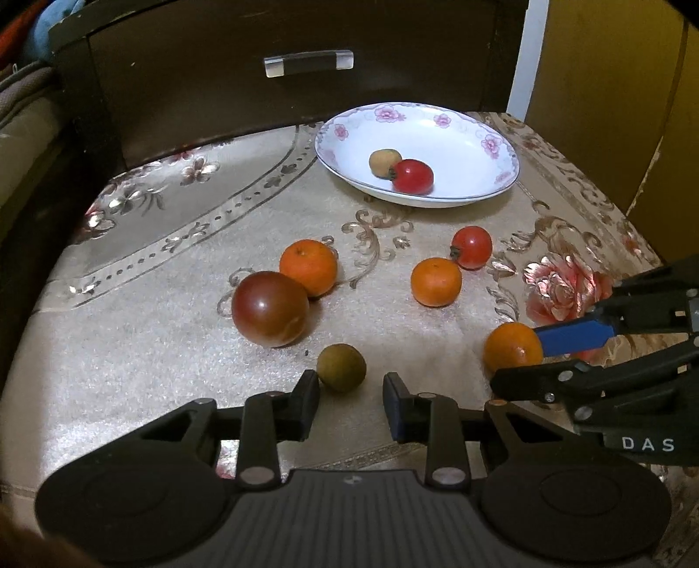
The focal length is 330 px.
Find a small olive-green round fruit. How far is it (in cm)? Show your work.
Location: (341, 367)
Endpoints: (322, 350), (359, 386)
Span in pixels = sqrt((359 - 322)^2 + (386 - 350)^2) = 52 px
Actual span: about 2.5 cm
Distance = focal length * actual span / span in pixels = 330 * 2.5 / 52 = 15.9 cm
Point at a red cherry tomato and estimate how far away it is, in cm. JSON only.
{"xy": [472, 247], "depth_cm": 19.8}
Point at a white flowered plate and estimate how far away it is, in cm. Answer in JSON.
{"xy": [437, 131], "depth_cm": 30.0}
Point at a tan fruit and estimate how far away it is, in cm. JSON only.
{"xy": [385, 163], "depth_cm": 24.5}
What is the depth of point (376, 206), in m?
0.25
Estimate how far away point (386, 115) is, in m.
0.30
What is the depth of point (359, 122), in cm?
29.4
